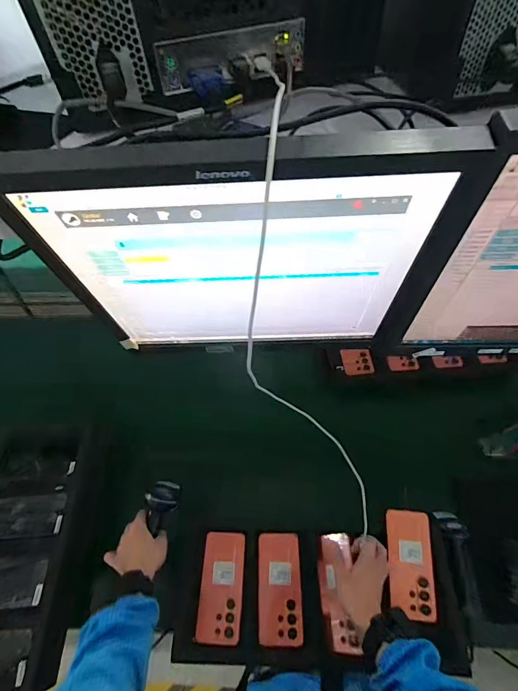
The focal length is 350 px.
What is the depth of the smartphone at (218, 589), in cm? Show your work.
Edge pixels: (229, 532), (215, 645)
Physical size across the view ≈ 21.1 cm
Size in pixels = √((229 − 215)² + (645 − 532)²) = 114 px
Depth = focal length × physical size ÷ size in pixels = 350 × 21.1 ÷ 114 = 64.8 cm
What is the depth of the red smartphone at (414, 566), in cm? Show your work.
Edge pixels: (407, 510), (413, 621)
Physical size across the view ≈ 19.7 cm
Size in pixels = √((413 − 407)² + (621 − 510)²) = 111 px
Depth = focal length × physical size ÷ size in pixels = 350 × 19.7 ÷ 111 = 62.1 cm
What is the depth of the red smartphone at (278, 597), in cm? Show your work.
Edge pixels: (280, 532), (280, 648)
Physical size across the view ≈ 21.2 cm
Size in pixels = 648 − 532 = 116 px
Depth = focal length × physical size ÷ size in pixels = 350 × 21.2 ÷ 116 = 64.0 cm
